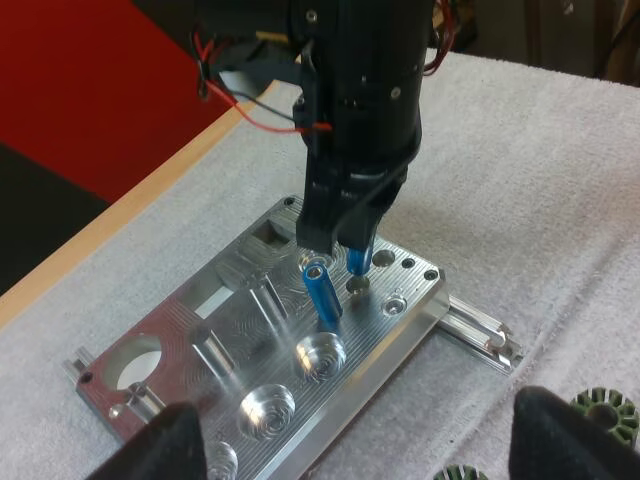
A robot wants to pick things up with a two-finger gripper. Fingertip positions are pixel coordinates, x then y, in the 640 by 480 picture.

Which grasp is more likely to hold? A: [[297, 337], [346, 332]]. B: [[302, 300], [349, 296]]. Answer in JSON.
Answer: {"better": "B", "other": "misses"}

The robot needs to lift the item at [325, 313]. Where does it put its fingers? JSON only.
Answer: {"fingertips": [[299, 309], [349, 287]]}

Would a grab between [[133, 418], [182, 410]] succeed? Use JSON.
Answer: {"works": true}

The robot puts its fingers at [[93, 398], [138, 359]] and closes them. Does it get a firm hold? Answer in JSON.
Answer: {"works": false, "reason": "misses"}

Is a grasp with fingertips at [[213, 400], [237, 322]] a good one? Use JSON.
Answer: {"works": true}

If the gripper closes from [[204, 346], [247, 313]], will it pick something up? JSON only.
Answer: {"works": false, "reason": "finger_hits_object"}

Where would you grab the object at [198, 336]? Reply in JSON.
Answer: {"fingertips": [[194, 376], [240, 343]]}

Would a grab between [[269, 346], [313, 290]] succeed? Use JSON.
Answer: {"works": false, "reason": "slips"}

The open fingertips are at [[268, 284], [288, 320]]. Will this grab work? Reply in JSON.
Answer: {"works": true}

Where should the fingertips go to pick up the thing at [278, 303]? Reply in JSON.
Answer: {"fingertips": [[252, 329], [286, 285]]}

